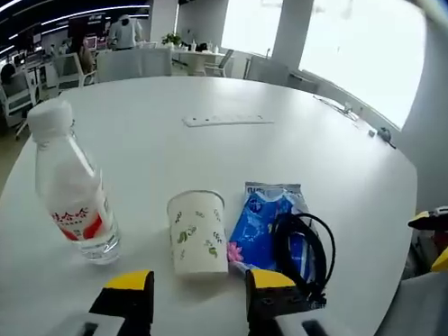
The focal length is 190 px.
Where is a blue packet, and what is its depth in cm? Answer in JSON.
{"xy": [260, 226], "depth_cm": 23.4}
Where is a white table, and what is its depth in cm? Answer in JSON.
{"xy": [204, 91], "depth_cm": 70.0}
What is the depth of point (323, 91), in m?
1.97
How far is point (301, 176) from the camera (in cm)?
35.9
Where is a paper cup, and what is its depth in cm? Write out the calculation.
Position in the image: (198, 232)
Edges: (169, 235), (224, 232)
Size in the image = sqrt((224 - 169)^2 + (235 - 232)^2) = 55 px
True size: about 5.3 cm
Depth = focal length * true size / size in the image = 190 * 5.3 / 55 = 18.3 cm
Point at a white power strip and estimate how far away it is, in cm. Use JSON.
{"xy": [227, 119], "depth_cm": 50.6}
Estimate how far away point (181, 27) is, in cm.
422.5
